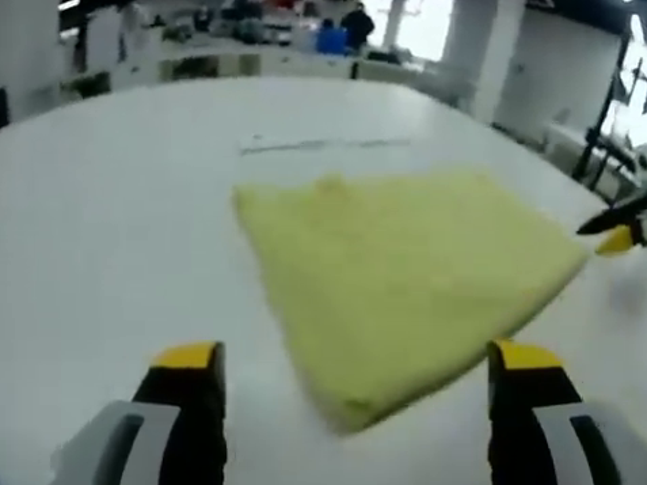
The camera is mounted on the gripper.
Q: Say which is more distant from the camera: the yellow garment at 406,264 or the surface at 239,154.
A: surface at 239,154
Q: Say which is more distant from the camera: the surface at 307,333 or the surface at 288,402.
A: surface at 307,333
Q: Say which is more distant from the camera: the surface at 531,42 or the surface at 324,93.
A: surface at 531,42
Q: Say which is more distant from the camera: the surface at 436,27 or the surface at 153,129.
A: surface at 436,27
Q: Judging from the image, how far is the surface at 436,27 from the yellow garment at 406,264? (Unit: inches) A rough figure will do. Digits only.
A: 218
